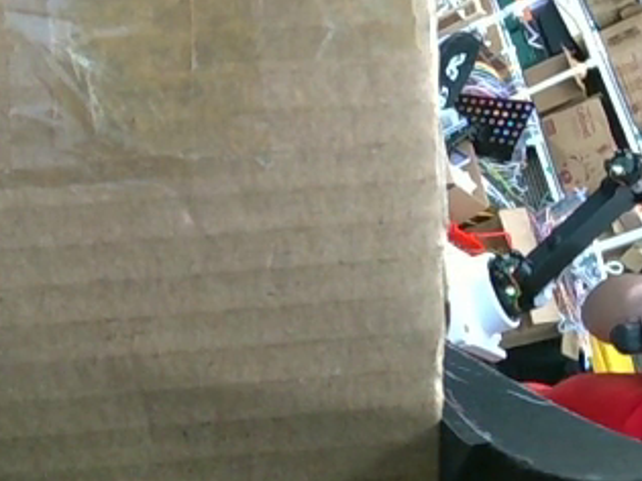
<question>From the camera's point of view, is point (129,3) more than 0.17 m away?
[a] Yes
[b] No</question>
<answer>b</answer>
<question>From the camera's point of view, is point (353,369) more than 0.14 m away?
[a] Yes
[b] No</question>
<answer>b</answer>
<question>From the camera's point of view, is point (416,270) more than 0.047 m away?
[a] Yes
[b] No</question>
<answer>a</answer>
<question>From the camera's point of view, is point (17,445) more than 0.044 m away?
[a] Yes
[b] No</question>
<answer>a</answer>
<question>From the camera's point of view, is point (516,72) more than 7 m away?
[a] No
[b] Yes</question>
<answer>a</answer>
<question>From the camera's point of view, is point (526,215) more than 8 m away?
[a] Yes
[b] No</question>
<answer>b</answer>
